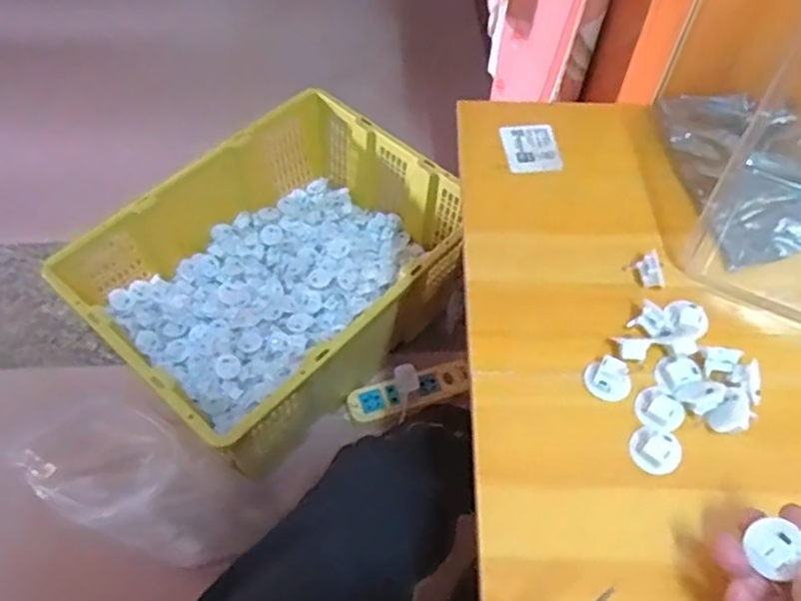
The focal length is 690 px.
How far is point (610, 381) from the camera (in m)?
0.488
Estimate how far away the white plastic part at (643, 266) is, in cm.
54.4
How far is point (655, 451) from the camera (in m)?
0.461
